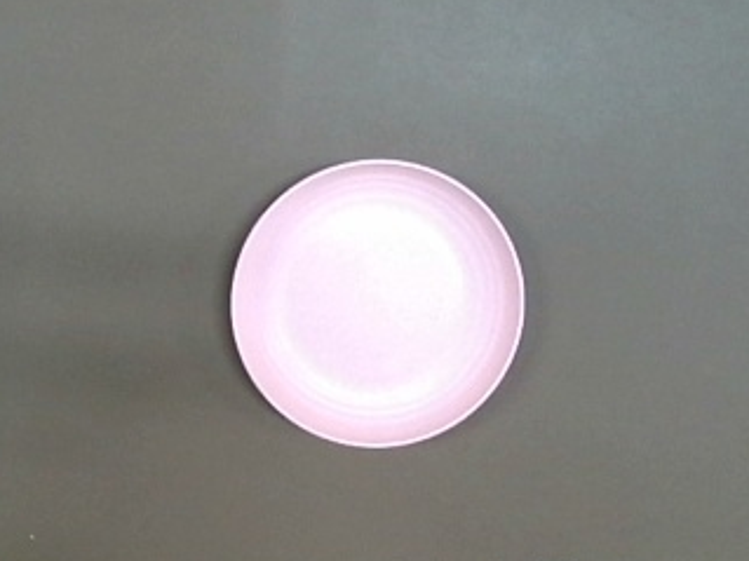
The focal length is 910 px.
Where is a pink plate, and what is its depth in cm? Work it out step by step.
Location: (376, 275)
Opposite edges: (231, 303), (522, 303)
Apparent size = 522 - 231 = 291 px
Physical size ≈ 19.8 cm
Depth = focal length * physical size / apparent size = 910 * 19.8 / 291 = 61.9 cm
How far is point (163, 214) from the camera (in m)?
0.625
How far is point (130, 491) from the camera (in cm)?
65.4
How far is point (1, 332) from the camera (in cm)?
63.6
